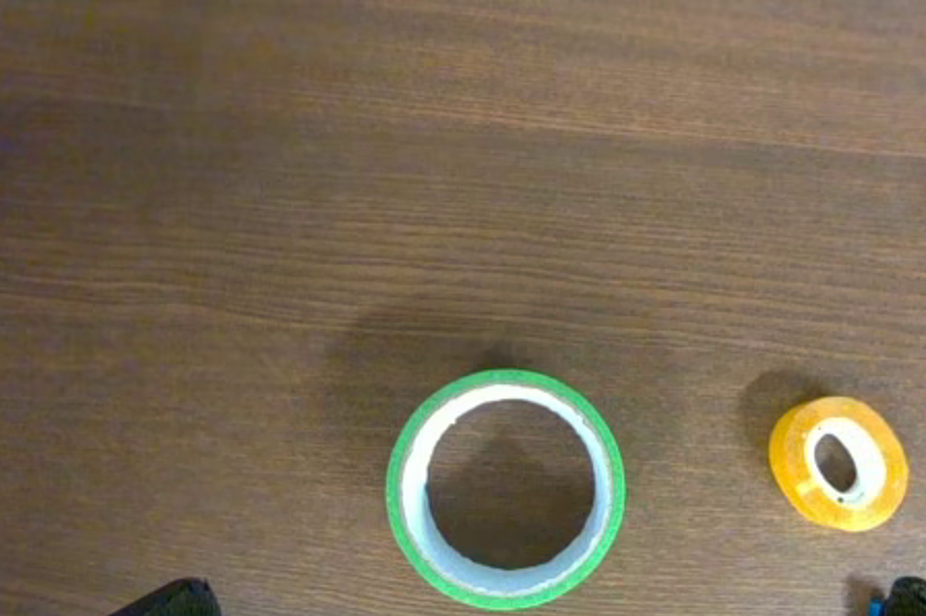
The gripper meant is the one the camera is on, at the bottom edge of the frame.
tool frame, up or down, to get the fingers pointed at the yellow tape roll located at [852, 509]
Down
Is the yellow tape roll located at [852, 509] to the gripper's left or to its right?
Right
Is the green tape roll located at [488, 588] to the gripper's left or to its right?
Left
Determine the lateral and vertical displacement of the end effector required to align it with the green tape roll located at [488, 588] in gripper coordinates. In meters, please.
Left by 0.025 metres, then down by 0.109 metres
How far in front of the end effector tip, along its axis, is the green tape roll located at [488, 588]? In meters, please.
Approximately 0.119 metres
